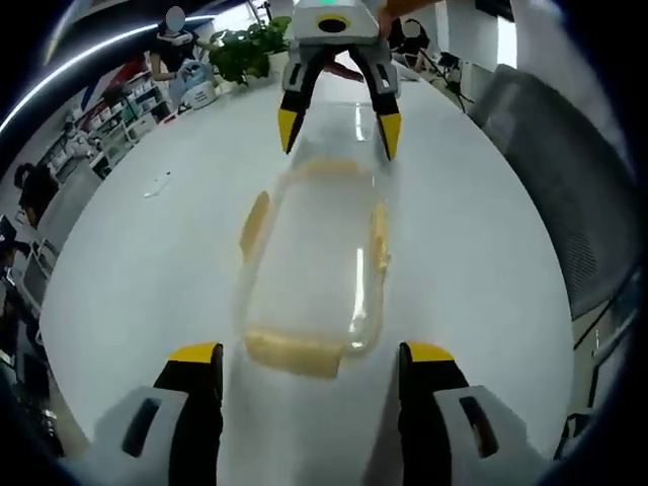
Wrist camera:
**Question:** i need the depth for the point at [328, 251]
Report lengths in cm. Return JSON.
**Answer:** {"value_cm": 17.4}

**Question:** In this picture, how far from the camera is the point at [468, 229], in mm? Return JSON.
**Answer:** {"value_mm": 167}

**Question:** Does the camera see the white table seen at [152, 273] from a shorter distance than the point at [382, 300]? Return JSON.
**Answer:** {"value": false}

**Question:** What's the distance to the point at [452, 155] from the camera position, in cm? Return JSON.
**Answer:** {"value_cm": 23.1}

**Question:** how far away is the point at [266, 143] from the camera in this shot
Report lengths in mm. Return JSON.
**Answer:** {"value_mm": 297}

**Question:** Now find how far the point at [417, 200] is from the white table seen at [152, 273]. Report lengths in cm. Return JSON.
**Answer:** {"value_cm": 29.8}

